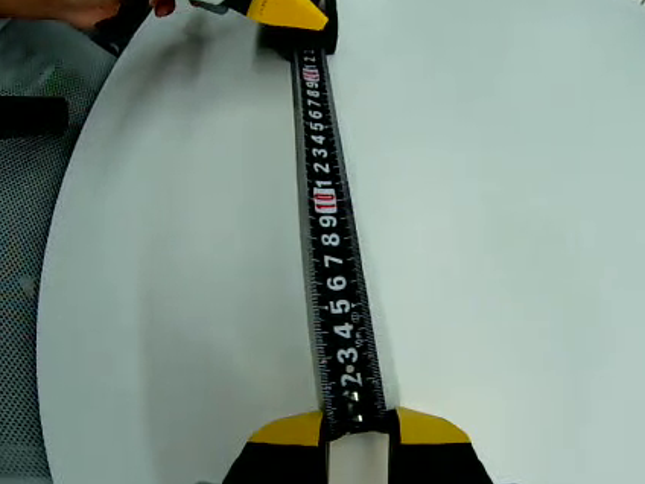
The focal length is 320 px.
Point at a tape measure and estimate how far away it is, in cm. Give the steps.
Pixel: (341, 324)
Opposite edges: (303, 246), (356, 237)
Size in the image = √((356 − 303)² + (246 − 237)²) = 54 px
True size ≈ 2.2 cm
Distance from the camera = focal length × true size ÷ size in the image = 320 × 2.2 ÷ 54 = 13.0 cm
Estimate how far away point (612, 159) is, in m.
0.170
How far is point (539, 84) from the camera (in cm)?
19.2
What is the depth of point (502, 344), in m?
0.135
